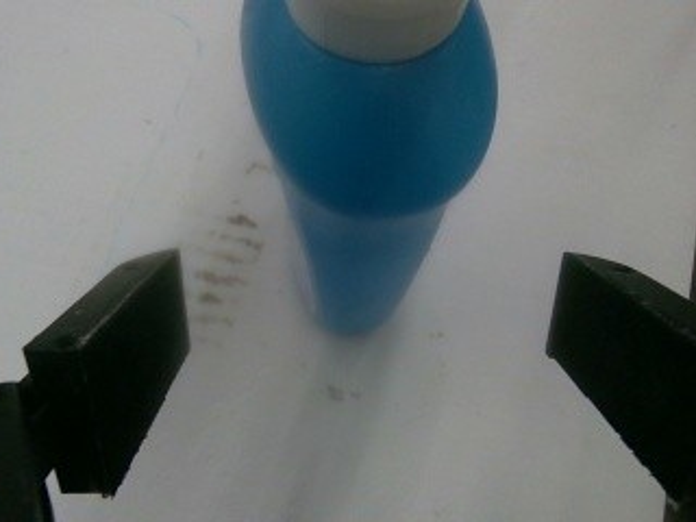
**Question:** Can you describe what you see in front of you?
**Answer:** I see a blue bottle with a whitish top standing on a pale surface that has some brownish smudges. The two black fingers of my gripper are open on either side of it.

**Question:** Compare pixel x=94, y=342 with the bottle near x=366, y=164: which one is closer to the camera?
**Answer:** Pixel x=94, y=342.

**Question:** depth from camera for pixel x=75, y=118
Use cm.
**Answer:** Approx. 26.5 cm.

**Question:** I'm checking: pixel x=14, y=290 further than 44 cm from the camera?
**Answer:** No.

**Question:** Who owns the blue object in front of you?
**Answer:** I can't tell who owns it from the photo.

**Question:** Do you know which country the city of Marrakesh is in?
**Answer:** Marrakesh is in Morocco.

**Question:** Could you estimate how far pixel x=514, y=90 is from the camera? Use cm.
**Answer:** Approx. 28.4 cm.

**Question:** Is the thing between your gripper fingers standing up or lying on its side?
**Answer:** It is standing upright.

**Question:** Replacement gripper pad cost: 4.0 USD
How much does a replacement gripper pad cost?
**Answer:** A replacement gripper pad costs 4.0 USD.

